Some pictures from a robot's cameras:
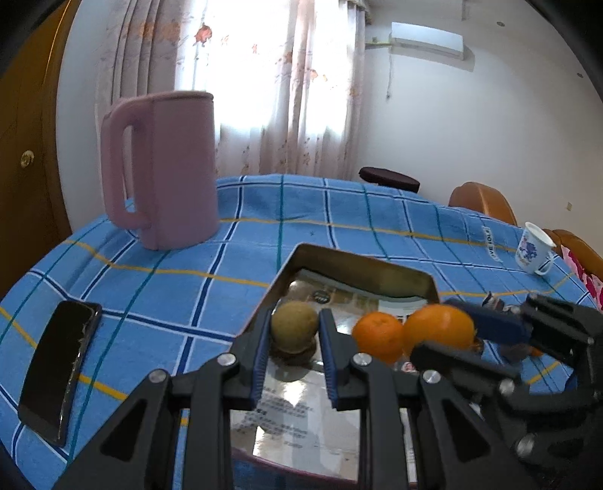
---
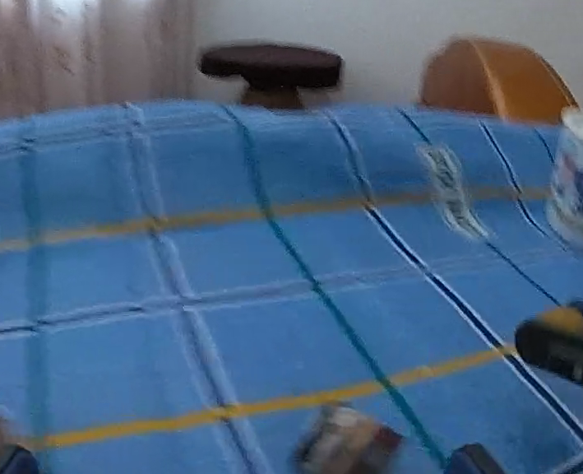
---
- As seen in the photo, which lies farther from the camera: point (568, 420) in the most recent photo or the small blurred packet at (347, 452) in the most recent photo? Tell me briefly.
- Point (568, 420) in the most recent photo is further.
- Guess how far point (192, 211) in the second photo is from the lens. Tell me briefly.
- Around 329 mm.
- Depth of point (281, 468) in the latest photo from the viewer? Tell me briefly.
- Roughly 177 mm from the viewpoint.
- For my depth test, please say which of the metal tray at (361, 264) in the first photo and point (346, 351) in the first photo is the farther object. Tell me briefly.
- The metal tray at (361, 264) in the first photo lies farther out.
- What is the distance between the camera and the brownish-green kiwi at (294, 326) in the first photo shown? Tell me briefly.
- I'd say 104 mm.
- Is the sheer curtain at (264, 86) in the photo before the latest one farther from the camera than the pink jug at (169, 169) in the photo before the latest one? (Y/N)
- Y.
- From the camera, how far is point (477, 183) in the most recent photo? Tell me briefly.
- The depth is 405 mm.
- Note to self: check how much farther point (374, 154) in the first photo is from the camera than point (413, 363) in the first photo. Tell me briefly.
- 2195 mm behind.
